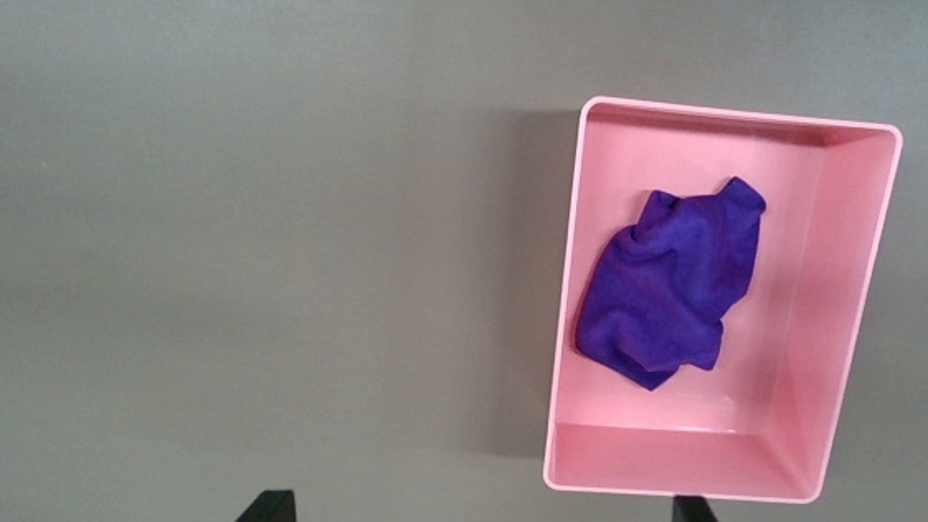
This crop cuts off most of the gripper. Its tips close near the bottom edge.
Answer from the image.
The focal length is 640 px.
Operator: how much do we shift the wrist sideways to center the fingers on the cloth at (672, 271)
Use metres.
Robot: Right: 0.136 metres.
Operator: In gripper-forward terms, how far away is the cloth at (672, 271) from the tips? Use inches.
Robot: 15.6 inches.
